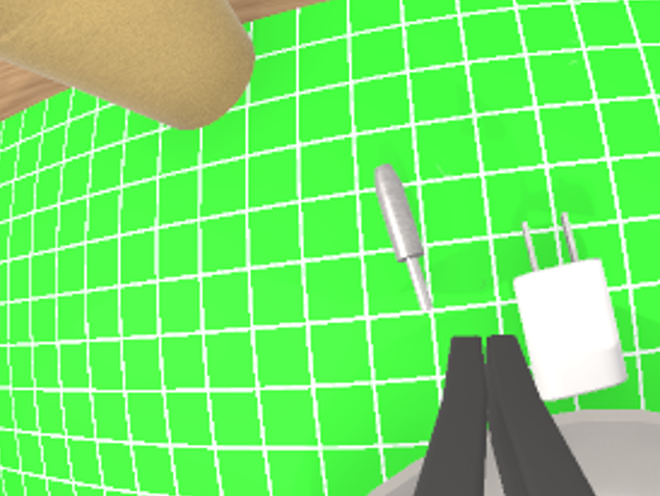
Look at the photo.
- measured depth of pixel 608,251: 147 millimeters.
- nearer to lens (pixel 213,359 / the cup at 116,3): The cup at 116,3.
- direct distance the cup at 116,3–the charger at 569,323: 155 millimeters.
